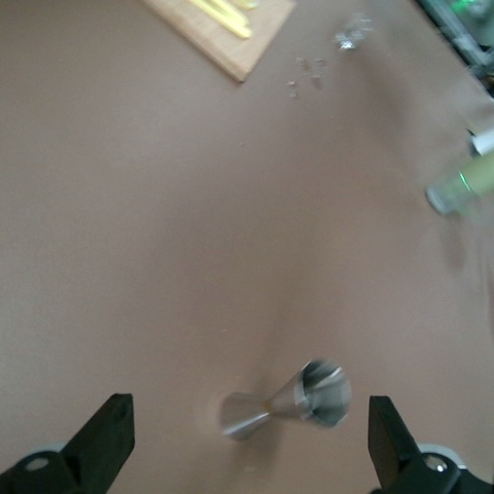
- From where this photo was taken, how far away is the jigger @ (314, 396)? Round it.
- 30 centimetres
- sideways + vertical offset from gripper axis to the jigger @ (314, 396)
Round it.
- 4 centimetres to the right, 6 centimetres down
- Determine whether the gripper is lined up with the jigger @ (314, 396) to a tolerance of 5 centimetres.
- no
